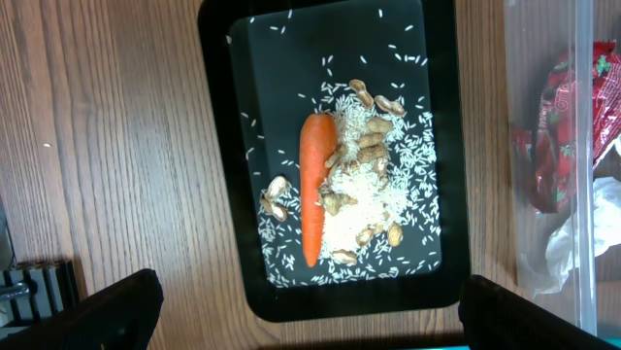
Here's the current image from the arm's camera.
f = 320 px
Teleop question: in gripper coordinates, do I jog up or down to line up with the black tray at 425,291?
down

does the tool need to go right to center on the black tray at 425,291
yes

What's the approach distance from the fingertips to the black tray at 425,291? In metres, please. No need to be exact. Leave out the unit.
0.15

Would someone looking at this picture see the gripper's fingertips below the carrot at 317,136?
yes

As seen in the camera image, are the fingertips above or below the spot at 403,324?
above

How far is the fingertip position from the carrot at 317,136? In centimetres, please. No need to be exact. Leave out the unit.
17

